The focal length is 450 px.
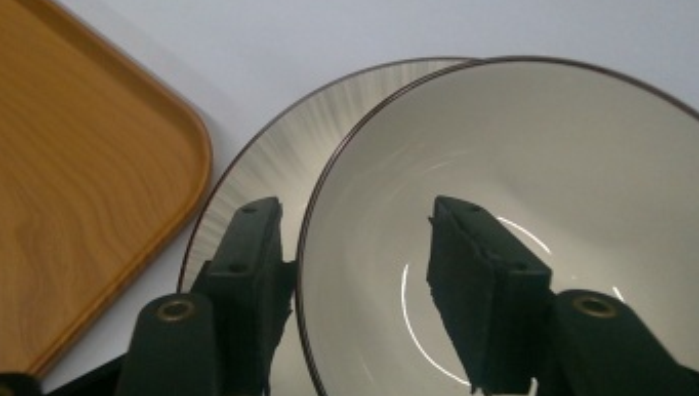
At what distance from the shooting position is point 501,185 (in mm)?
158

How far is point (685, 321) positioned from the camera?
0.428 feet

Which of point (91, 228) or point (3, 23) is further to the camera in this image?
point (3, 23)

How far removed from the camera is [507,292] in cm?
7.2

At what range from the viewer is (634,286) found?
0.497ft

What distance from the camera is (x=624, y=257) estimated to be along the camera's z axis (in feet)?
0.50

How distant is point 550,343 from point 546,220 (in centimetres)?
10.0

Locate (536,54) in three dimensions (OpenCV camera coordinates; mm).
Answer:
(83, -64, 206)

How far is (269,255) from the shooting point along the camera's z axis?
3.17 inches

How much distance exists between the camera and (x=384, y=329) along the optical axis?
0.15 meters

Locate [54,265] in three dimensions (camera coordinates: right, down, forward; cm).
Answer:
(-11.1, 2.5, 15.8)

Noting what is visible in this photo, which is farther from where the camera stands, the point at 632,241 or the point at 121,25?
the point at 121,25

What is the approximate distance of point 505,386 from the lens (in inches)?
3.00

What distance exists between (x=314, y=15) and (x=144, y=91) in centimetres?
8.4

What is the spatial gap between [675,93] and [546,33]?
0.193ft

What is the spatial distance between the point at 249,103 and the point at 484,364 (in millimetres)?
148

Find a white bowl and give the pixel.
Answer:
[583,191]

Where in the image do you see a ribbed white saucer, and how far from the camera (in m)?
[279, 175], 0.155 m

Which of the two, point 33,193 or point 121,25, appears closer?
point 33,193
